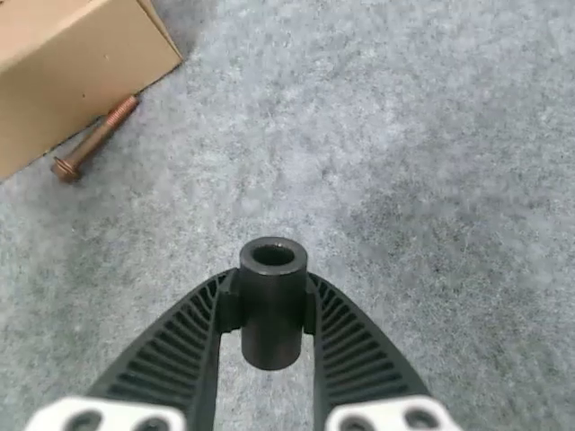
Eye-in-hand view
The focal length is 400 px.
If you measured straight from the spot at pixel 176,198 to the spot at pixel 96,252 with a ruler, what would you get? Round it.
6 centimetres
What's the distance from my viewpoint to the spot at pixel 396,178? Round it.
22 centimetres
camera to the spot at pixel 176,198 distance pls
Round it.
26 centimetres
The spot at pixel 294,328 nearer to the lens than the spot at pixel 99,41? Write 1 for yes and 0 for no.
1
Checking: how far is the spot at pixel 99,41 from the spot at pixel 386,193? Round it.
19 centimetres
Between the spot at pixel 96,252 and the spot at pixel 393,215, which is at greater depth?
The spot at pixel 96,252
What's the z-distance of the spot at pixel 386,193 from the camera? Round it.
22 centimetres
